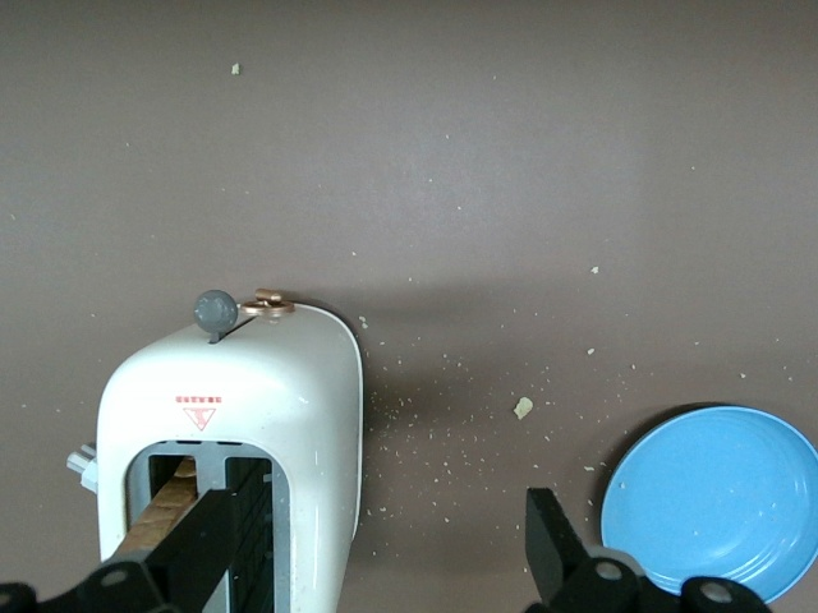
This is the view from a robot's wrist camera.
Does the end effector have to travel left to line up with the blue plate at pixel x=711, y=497?
no

How far in front of the end effector tip, along its axis, is the blue plate?
0.267 m

